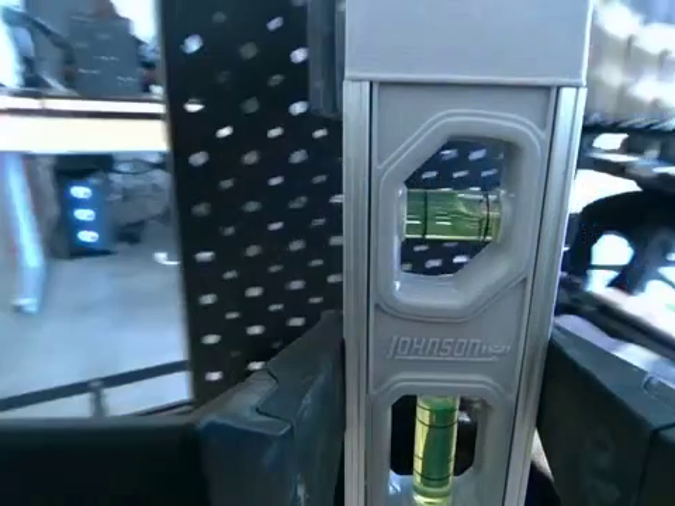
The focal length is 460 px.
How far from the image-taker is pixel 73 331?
209.2cm

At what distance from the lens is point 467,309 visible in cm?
8.8

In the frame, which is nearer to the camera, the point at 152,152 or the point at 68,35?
the point at 152,152

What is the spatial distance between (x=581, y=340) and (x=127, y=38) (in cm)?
356.8

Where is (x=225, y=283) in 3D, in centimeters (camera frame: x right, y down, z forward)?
(-6.1, 1.7, 26.1)

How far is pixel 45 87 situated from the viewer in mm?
2997

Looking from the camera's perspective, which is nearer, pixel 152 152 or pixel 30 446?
pixel 30 446

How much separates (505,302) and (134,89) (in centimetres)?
355.4

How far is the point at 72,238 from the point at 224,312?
9.063ft

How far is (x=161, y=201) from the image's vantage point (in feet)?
11.133

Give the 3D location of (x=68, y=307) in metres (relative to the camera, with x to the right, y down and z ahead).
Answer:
(-1.259, 0.256, 2.265)

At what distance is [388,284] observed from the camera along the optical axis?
0.290 ft

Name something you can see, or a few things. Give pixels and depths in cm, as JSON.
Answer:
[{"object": "silver level", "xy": [461, 281], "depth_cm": 9.2}]

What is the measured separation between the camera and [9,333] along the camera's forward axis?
205.1 cm

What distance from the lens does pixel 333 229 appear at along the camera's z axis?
0.912ft

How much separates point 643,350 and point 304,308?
1.932 ft

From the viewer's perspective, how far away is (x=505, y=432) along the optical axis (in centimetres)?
9.6

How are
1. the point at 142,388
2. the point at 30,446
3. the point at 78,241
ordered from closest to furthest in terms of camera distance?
the point at 30,446
the point at 142,388
the point at 78,241
